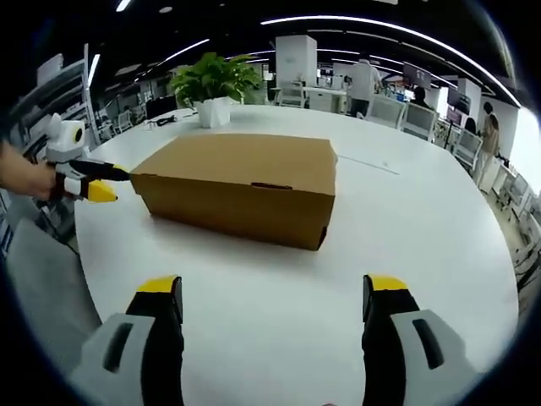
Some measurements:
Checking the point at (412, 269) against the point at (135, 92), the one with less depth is the point at (412, 269).
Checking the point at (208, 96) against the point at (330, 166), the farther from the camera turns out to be the point at (208, 96).
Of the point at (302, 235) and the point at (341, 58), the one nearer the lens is the point at (302, 235).
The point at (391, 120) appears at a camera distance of 154.3 cm.
